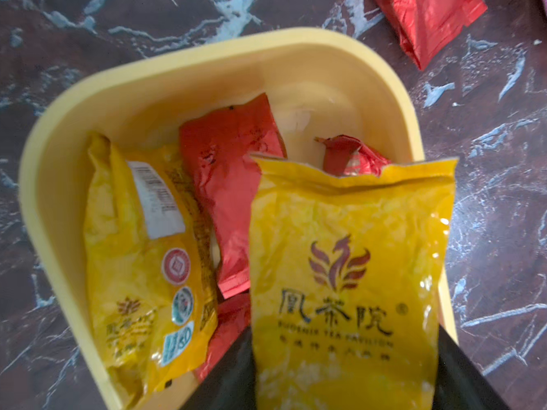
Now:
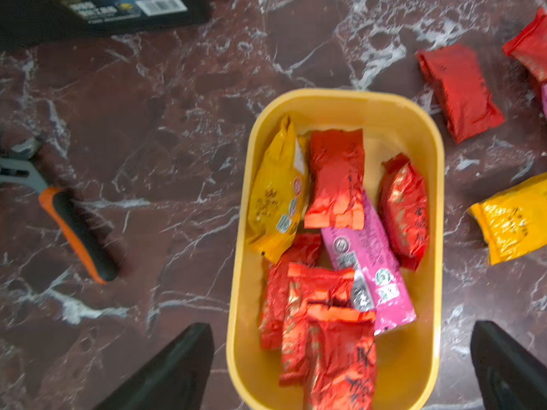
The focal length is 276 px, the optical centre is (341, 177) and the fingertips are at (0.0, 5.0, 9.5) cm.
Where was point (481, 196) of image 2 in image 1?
[464, 135]
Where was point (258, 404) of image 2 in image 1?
out of view
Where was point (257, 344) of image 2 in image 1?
out of view
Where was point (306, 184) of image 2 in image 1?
[199, 237]
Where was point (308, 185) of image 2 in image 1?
[203, 232]
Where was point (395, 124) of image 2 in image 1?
[318, 73]
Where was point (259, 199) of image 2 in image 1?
[111, 325]
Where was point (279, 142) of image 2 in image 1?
[104, 198]
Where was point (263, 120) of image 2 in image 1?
[38, 164]
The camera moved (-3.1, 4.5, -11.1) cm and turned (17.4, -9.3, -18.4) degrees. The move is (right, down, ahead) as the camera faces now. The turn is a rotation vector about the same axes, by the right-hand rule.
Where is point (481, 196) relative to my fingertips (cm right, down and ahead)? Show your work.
Match in image 1: (464, 135)
Lens distortion: small
Without the rotation = (464, 135) rotated by (-17.4, 9.3, 18.4) degrees = (520, 272)
Parallax in y = 272 − 196 = 76 px
Pixels from centre = 272 − 177 = 95 px
Depth = (focal length × move down − pixels from centre × move ahead) / parallax = (276 × 4.5 − 95 × (-11.1)) / 76 = (1242 − (-1054.5)) / 76 = 2296.5 / 76 = 30.2 cm
Right of the camera ≈ 15.4 cm
Down from the camera ≈ 1.9 cm
Offset = (right, down, depth) − fingertips = (15.4, 1.9, 30.2) − (0.0, 5.0, 9.5) = (15.4, -3.1, 20.7) cm
Between the fingers? no
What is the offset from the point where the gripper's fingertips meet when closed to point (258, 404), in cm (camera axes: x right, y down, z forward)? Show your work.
Match in image 1: out of view, so can't triangulate
Depth ≈ 20.7 cm
Right of the camera ≈ -6.2 cm
Down from the camera ≈ 15.9 cm
Offset = (right, down, depth) − fingertips = (-6.2, 15.9, 20.7) − (0.0, 5.0, 9.5) = (-6.2, 10.9, 11.2) cm
Between the fingers? no
